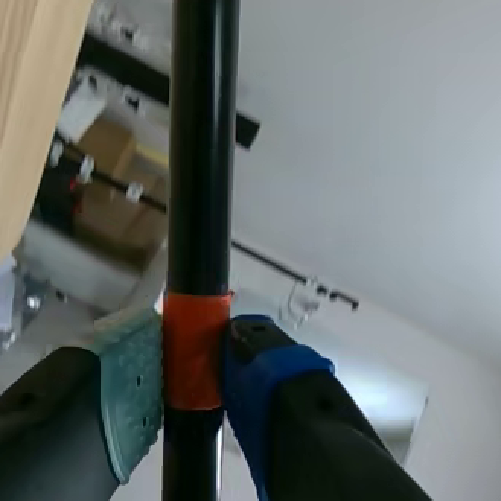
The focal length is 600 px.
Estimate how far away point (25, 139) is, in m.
0.403
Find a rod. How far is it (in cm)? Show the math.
Location: (204, 137)
Edge pixels: (164, 318), (225, 320)
Size in the image = sqrt((225 - 164)^2 + (320 - 318)^2) = 61 px
Actual size: about 1.2 cm
Depth = focal length * actual size / size in the image = 600 * 1.2 / 61 = 11.8 cm
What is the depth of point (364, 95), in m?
1.613
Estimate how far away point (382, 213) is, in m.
2.027
